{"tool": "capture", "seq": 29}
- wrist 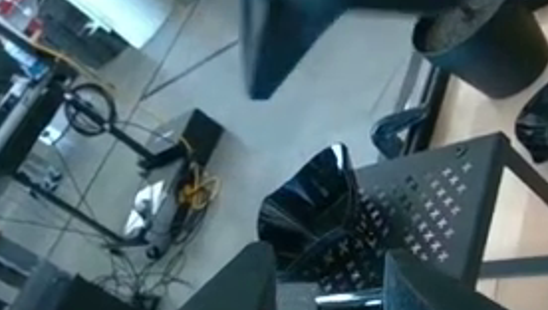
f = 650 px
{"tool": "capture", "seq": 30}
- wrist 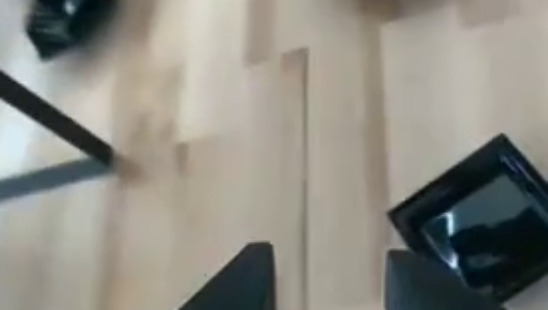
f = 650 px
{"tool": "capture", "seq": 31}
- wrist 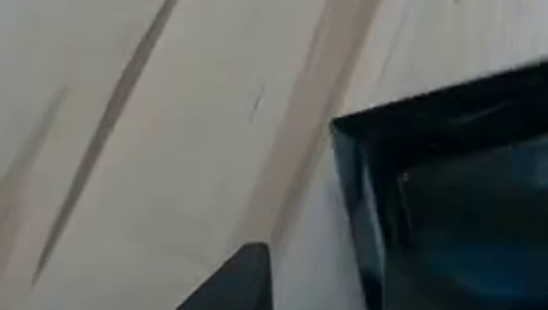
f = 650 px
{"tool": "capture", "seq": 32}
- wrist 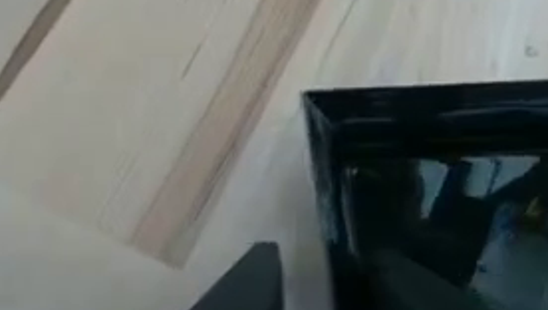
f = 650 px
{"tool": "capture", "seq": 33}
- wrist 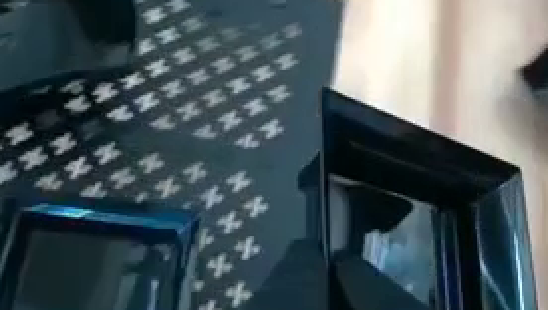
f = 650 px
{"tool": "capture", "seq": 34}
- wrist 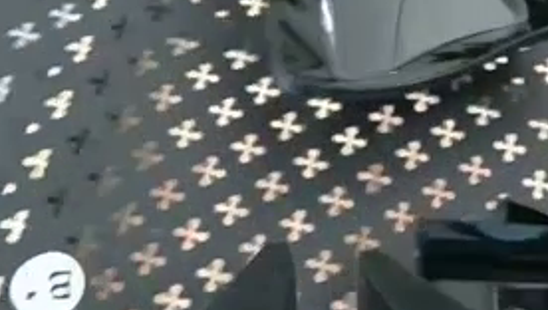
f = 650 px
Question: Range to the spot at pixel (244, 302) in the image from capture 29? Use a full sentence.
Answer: The distance between the camera and the spot at pixel (244, 302) in the image from capture 29 comes out to 8 cm.

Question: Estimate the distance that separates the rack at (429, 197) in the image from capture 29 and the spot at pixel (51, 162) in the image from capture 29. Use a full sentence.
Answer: The 3D distance between the rack at (429, 197) in the image from capture 29 and the spot at pixel (51, 162) in the image from capture 29 comes to 445 cm.

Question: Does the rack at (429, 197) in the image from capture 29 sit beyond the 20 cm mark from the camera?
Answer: yes

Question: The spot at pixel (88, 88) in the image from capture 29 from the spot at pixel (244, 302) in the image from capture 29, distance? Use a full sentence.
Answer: The 3D distance between the spot at pixel (88, 88) in the image from capture 29 and the spot at pixel (244, 302) in the image from capture 29 comes to 349 cm.

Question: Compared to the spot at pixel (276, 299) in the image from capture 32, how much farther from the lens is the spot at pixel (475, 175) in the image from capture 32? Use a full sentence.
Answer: The depth of the spot at pixel (475, 175) in the image from capture 32 exceeds that of the spot at pixel (276, 299) in the image from capture 32 by 3 cm.

